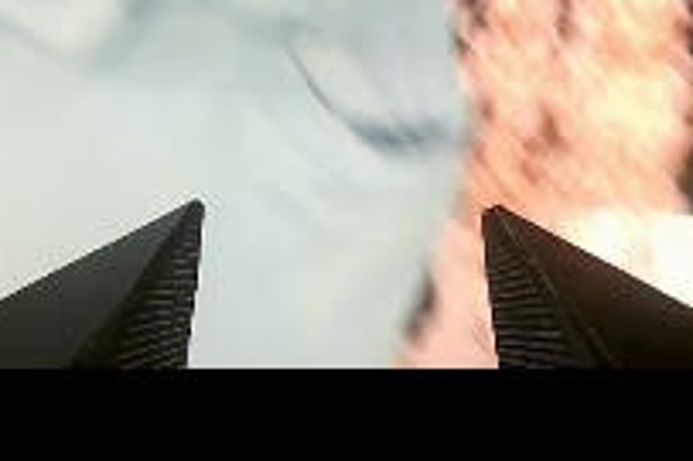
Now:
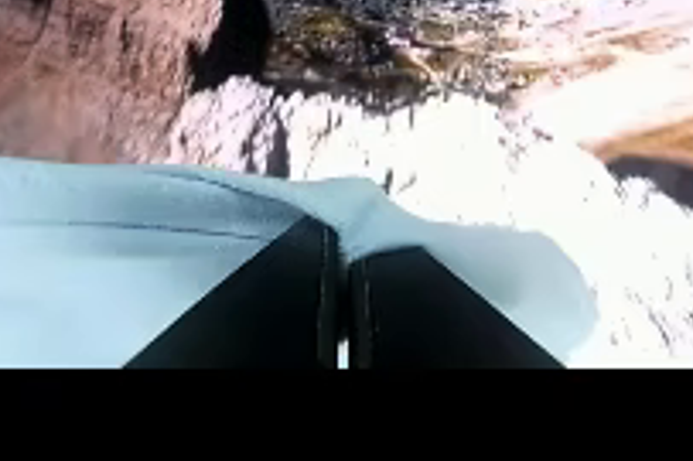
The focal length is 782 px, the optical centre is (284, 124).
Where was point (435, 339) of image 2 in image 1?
on the gripper
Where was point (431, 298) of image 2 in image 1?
on the gripper
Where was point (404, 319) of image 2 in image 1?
on the gripper
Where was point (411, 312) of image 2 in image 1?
on the gripper
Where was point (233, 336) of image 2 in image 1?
on the gripper
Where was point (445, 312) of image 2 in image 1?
on the gripper
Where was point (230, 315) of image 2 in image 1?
on the gripper
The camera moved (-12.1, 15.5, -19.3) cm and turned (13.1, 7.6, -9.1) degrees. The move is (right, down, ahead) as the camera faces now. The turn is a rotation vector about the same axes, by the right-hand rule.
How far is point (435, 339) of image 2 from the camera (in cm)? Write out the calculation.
Match in image 1: it moves with the camera, so can't triangulate
Depth ~ 11.1 cm
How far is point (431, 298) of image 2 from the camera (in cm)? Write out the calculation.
Match in image 1: it moves with the camera, so can't triangulate
Depth ~ 12.4 cm
